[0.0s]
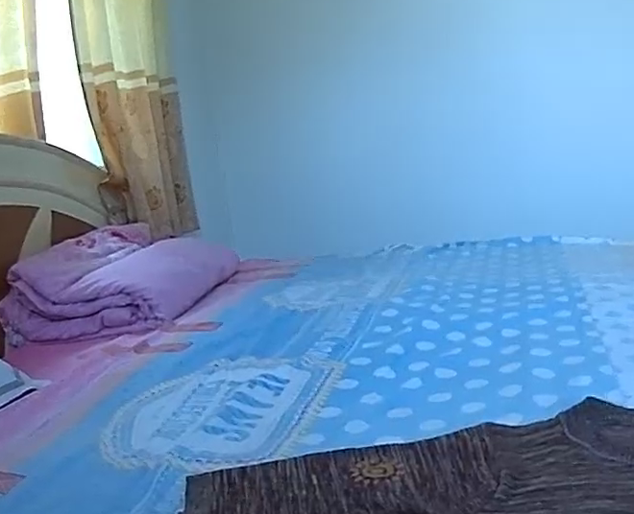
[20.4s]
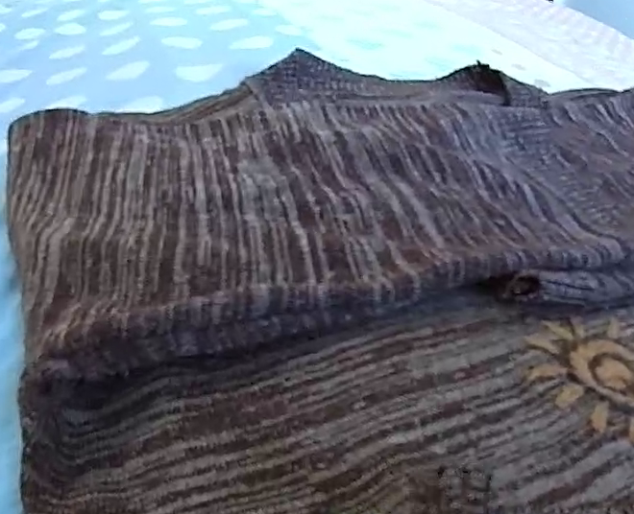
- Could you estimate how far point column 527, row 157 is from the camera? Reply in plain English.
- Estimated at 0.27 m.
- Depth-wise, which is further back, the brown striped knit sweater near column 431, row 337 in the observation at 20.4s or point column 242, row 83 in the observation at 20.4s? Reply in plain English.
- Point column 242, row 83 in the observation at 20.4s, I'd say.
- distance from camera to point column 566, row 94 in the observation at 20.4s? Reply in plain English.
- 0.37 m or so.
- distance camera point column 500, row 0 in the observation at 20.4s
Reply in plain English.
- Its depth is about 0.78 m.
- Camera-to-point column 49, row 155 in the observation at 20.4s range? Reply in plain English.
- The camera is 0.24 m from point column 49, row 155 in the observation at 20.4s.
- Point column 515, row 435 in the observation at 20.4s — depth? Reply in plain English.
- 0.14 m from the camera.
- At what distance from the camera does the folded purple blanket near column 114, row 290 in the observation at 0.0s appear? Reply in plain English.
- Estimated at 1.29 m.
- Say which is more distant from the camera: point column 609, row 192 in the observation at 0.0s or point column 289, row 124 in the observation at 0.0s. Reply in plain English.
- Point column 289, row 124 in the observation at 0.0s is the more distant one.
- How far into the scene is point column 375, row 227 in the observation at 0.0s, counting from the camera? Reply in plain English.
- Maybe 2.66 m.
